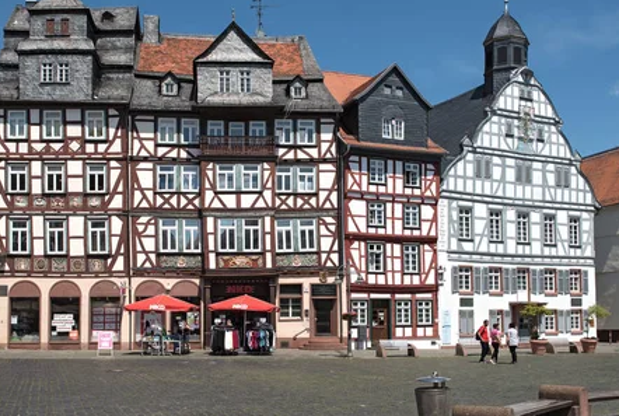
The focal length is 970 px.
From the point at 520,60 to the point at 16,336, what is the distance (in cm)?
3217

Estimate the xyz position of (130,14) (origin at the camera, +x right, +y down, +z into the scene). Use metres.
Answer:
(-9.07, -9.82, 49.35)

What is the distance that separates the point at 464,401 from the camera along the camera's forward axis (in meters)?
18.8

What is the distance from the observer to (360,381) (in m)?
24.0

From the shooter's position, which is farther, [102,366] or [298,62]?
[298,62]

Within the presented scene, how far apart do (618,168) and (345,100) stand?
22013 millimetres

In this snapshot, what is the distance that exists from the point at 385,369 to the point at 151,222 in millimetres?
19026

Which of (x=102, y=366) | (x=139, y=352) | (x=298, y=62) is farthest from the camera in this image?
(x=298, y=62)

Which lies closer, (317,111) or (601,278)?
(317,111)

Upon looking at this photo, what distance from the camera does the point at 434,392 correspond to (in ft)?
37.1

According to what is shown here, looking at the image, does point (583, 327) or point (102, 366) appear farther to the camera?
point (583, 327)

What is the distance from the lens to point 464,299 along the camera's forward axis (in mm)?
51821

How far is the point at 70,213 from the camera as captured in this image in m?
45.2

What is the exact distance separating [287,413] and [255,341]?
77.1ft

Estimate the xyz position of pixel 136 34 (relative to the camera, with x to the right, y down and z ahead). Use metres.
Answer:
(-8.91, -8.95, 50.04)

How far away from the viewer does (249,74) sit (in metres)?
46.4

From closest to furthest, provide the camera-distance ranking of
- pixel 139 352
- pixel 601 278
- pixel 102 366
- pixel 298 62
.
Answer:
1. pixel 102 366
2. pixel 139 352
3. pixel 298 62
4. pixel 601 278

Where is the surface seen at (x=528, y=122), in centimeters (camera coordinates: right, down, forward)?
(1249, -487, 5547)

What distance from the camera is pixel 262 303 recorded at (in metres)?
39.7

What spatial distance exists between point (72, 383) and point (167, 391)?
11.0 ft

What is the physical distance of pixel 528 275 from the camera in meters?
54.7

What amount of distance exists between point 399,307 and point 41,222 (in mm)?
18060

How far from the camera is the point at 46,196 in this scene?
4514 cm
